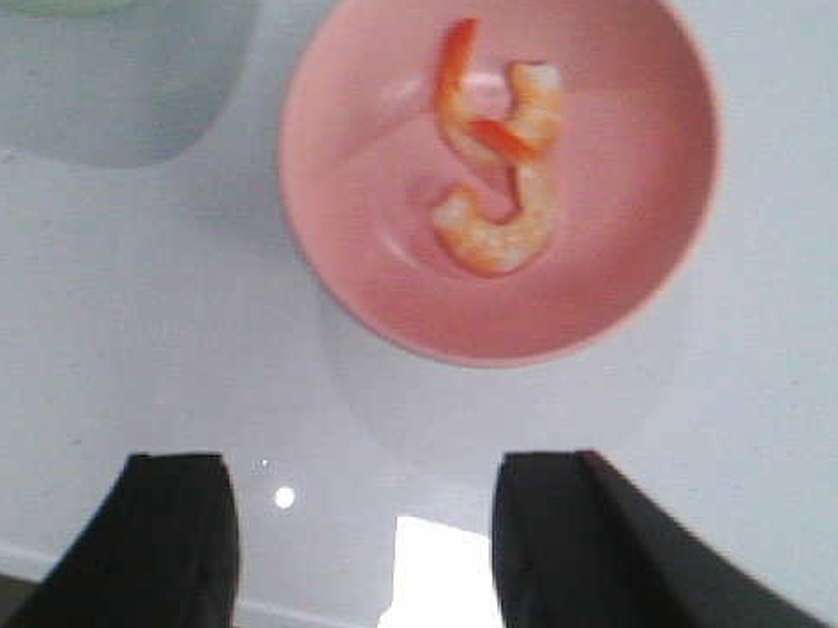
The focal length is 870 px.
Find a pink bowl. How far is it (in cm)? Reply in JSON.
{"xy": [367, 156], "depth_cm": 31.5}
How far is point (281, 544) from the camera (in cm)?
31.6
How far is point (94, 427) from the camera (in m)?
0.320
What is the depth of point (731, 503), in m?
0.317
